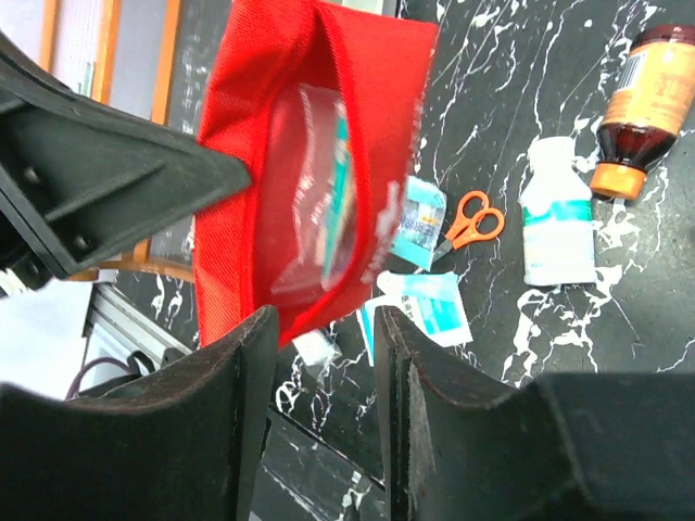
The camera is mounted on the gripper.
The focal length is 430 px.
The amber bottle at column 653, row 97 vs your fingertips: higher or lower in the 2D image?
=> higher
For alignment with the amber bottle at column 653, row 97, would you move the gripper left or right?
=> right
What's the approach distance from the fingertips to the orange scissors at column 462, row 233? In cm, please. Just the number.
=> 16
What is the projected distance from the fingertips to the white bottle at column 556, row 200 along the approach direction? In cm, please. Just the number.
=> 12
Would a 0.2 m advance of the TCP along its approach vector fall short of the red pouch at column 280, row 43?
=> no
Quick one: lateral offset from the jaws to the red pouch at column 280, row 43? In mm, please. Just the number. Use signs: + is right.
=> -16
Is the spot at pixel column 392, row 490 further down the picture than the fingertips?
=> yes
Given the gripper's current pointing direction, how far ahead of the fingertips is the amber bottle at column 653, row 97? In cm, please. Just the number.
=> 15
